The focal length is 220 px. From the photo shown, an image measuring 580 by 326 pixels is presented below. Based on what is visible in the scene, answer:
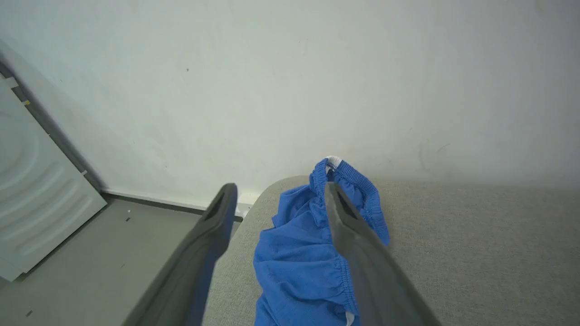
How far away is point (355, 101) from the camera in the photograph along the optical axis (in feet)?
1.491

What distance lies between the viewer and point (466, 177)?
465mm

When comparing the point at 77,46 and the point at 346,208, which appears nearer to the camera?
the point at 346,208

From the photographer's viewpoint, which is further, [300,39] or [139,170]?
[139,170]

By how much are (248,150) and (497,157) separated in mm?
585

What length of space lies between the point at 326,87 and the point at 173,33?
38.0cm

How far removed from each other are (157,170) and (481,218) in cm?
109.4

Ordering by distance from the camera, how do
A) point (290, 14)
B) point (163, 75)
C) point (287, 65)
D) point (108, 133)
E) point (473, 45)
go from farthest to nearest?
point (108, 133)
point (163, 75)
point (287, 65)
point (290, 14)
point (473, 45)

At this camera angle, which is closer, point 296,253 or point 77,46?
point 296,253

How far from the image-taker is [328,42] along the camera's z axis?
402 mm

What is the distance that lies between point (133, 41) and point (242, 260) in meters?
0.621

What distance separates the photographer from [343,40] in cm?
39.1

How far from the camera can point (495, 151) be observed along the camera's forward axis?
0.409 m

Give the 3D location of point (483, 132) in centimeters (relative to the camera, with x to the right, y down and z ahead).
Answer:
(35.8, -4.6, 39.8)

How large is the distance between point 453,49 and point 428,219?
0.267 metres

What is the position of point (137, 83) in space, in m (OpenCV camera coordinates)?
(-0.465, -0.227, 0.670)

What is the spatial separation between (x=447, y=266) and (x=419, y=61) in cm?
31.2

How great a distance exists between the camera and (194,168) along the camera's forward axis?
0.865m

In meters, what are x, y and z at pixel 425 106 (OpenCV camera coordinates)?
(0.255, -0.095, 0.409)

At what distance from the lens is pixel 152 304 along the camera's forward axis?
0.178 ft

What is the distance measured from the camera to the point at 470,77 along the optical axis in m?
0.352

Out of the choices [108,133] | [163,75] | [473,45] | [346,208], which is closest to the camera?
[346,208]

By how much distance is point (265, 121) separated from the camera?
577 mm
